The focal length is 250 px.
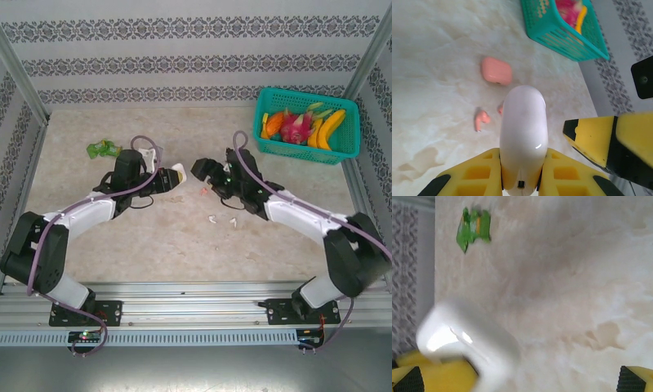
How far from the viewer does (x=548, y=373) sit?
1.015ft

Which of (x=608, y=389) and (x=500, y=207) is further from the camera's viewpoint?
(x=500, y=207)

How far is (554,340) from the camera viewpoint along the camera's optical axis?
303mm

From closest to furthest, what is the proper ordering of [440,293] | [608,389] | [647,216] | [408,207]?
[647,216] < [608,389] < [440,293] < [408,207]

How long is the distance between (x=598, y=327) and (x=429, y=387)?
0.178 meters

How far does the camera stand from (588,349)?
0.263 m

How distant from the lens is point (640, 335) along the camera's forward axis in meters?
0.219

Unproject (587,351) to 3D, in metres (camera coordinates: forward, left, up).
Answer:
(0.264, -0.068, -0.060)

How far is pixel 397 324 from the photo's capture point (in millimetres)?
658

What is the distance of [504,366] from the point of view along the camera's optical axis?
5.43 inches

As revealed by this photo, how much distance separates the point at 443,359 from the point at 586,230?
0.202 meters

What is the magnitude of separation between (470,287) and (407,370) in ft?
1.355

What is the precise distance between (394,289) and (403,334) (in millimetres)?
122

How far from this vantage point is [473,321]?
13.7 cm

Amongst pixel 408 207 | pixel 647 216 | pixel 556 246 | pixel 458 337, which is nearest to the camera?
pixel 458 337

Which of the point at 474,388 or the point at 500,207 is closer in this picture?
the point at 474,388

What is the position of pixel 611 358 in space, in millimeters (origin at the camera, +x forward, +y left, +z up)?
(241, -85, -61)

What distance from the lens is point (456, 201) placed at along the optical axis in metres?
0.571

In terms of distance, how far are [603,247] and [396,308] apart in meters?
0.591

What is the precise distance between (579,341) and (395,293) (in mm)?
565

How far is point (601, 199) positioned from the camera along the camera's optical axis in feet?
0.840

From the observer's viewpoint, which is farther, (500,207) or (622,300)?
(500,207)

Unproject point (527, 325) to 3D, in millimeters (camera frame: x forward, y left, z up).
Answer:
(345, -7, -43)
